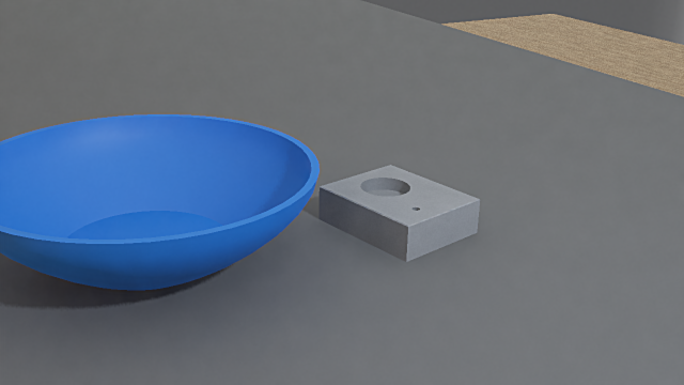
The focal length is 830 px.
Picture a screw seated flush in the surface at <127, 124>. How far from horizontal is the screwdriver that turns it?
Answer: ~15°.
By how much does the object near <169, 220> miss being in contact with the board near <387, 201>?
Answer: ~2.6cm.
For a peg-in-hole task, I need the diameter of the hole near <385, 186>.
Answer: ~2.7cm.
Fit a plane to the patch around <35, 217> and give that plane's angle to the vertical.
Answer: ~53°.
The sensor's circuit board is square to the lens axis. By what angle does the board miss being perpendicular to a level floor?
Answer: ~22°.
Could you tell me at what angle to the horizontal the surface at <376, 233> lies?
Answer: ~90°.
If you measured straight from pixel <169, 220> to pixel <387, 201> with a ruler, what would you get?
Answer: ~11.2cm.
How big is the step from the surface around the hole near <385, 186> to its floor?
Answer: ~0.7cm.
